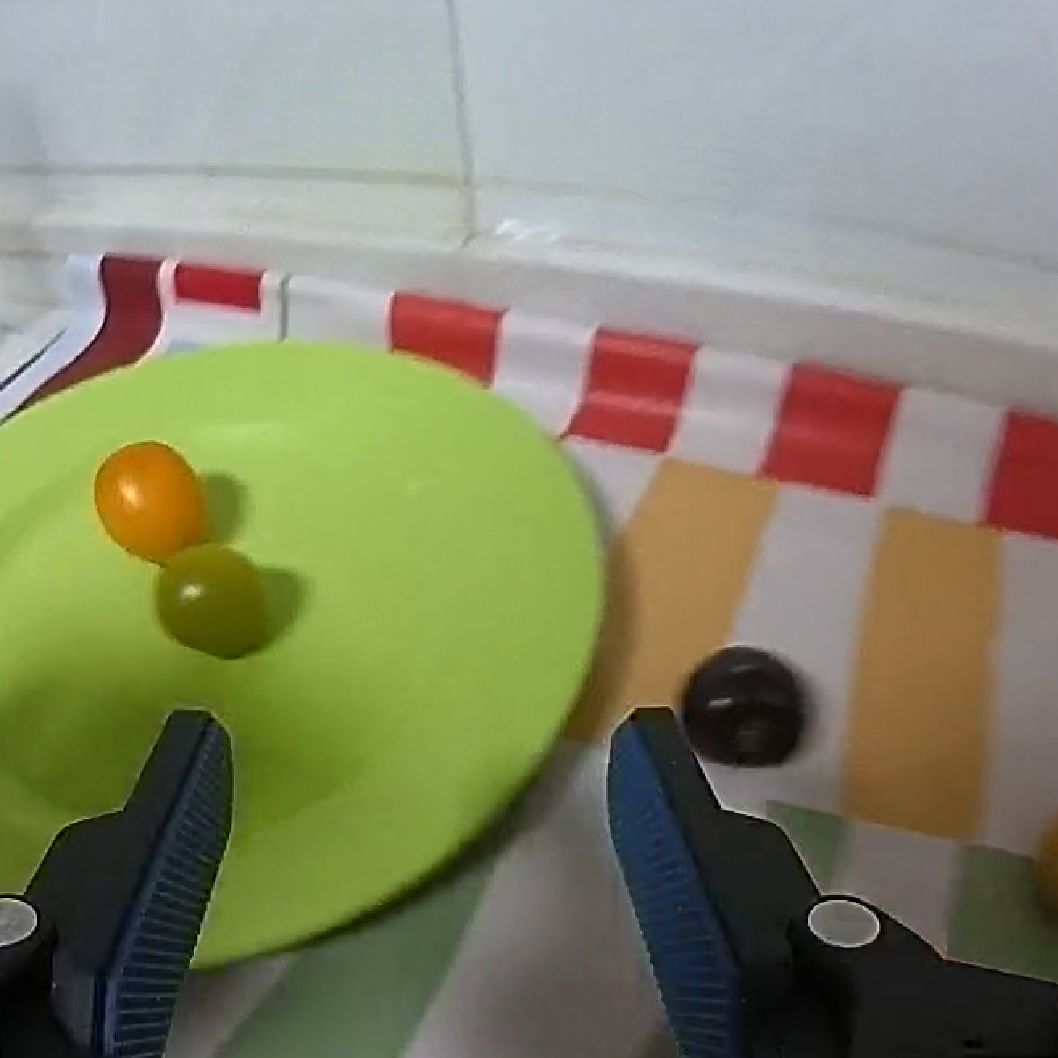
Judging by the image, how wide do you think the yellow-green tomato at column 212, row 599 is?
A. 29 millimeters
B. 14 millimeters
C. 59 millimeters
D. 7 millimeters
A. 29 millimeters

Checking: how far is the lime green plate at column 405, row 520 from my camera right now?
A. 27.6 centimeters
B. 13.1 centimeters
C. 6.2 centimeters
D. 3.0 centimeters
A. 27.6 centimeters

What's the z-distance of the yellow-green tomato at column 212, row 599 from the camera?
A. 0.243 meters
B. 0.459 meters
A. 0.243 meters

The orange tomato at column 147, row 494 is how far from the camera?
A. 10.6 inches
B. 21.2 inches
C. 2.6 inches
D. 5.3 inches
A. 10.6 inches

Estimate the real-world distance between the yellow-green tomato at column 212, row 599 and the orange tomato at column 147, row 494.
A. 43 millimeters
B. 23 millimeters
A. 43 millimeters

